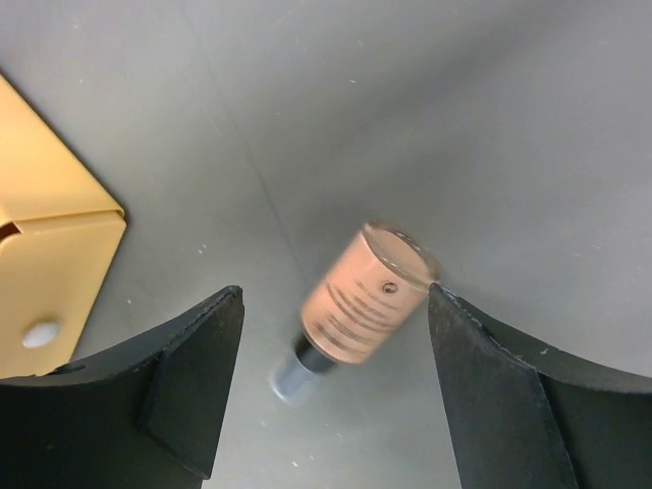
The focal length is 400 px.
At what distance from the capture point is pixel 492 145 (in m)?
0.152

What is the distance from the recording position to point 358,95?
0.173 meters

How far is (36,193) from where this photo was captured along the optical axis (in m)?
0.221

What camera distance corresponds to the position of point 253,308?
0.223 m

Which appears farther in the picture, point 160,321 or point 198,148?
point 160,321

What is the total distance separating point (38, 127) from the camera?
0.264 m

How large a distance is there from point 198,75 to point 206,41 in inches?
0.70

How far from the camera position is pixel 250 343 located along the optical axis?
22.8 centimetres

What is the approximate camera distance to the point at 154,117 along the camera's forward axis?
0.231 m

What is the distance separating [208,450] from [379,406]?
0.105m

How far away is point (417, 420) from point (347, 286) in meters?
0.080

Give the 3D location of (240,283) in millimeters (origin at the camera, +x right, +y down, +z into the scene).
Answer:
(-51, 22, 223)

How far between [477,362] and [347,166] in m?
0.110

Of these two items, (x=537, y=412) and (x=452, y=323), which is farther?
(x=452, y=323)

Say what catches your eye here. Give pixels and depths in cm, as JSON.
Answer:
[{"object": "bench", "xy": [509, 101], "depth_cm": 14.6}, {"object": "beige bottle", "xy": [362, 302], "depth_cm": 15.7}]

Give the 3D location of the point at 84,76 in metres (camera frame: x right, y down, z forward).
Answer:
(-0.159, -0.108, 0.253)

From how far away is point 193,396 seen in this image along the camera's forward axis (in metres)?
0.100
